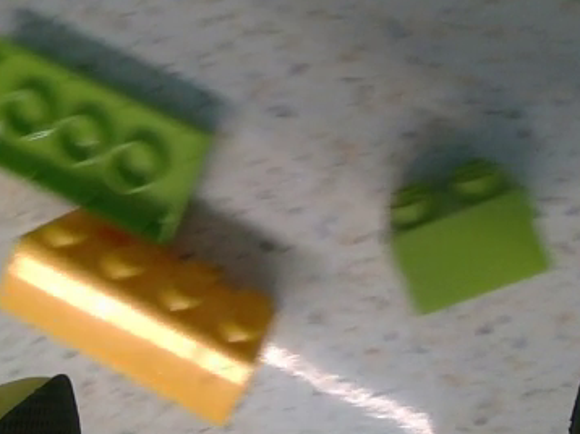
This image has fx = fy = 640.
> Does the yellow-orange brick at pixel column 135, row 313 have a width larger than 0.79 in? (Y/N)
Y
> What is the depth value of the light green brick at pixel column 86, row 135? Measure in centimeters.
Estimated at 16.3 cm.
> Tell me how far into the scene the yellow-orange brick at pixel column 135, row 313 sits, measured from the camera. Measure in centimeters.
Close to 14.6 cm.
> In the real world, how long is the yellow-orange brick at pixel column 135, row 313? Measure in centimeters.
around 6.3 cm
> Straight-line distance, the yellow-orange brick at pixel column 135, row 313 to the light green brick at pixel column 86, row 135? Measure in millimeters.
48 mm or so.
